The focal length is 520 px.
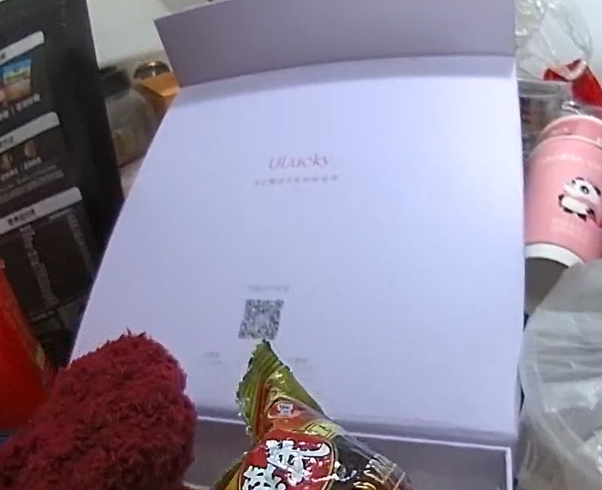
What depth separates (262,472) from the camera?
9.2 centimetres

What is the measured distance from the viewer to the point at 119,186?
305mm

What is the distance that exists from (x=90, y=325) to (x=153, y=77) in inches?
12.83

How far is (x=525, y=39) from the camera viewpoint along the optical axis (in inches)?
19.35

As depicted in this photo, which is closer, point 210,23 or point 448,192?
point 448,192

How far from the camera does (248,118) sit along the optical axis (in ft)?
0.997

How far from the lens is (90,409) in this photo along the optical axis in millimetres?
142

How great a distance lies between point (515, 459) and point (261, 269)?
0.454 feet

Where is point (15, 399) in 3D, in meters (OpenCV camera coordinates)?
(-0.159, 0.074, 0.244)

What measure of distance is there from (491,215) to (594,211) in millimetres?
138

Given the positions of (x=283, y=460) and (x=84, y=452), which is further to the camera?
(x=84, y=452)

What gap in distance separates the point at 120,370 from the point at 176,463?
35 mm

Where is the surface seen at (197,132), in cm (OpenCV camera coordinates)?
(-6.4, -7.1, 31.3)

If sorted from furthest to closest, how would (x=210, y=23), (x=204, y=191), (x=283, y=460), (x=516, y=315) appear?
(x=210, y=23), (x=204, y=191), (x=516, y=315), (x=283, y=460)

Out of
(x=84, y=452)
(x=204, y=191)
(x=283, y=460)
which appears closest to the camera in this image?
(x=283, y=460)

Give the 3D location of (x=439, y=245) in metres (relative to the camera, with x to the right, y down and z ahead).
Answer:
(0.059, -0.001, 0.217)

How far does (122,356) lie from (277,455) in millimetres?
87

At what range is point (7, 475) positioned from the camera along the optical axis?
12.7 cm

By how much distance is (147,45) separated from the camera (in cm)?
48.1

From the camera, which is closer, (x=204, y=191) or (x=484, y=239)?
(x=484, y=239)

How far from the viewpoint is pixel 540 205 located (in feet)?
1.025

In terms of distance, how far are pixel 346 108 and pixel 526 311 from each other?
15.5 centimetres

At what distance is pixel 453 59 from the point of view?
284mm
